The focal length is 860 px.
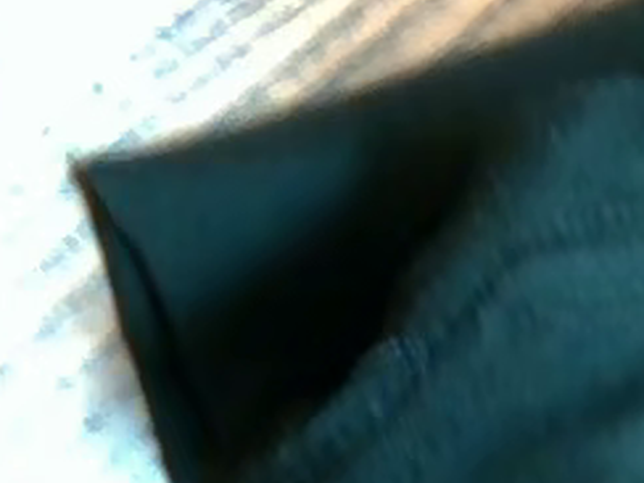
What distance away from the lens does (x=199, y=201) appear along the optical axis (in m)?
0.130

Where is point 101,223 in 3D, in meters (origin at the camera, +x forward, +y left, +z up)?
(0.125, 0.031, 0.002)

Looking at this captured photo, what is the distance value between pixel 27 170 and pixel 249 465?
0.056 metres

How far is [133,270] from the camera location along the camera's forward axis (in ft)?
0.419

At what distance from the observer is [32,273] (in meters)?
0.121

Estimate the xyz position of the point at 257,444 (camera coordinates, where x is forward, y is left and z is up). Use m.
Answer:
(0.140, 0.010, -0.033)

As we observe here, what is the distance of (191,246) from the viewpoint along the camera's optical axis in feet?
0.429

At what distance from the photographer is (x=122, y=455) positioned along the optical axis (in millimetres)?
132

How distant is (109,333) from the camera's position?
12.8 cm

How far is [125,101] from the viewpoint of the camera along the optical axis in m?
0.123

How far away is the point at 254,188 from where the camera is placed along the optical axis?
13.4 cm

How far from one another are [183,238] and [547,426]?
7.6cm

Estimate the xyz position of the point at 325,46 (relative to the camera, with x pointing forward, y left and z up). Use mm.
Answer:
(136, -1, 30)

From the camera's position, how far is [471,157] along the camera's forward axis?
15.3 cm

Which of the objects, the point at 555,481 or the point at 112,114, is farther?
the point at 555,481

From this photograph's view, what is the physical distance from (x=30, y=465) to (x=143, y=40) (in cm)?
6.3

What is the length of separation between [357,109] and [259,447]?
57mm

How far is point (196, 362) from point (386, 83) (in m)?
0.055

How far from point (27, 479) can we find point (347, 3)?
0.086 m
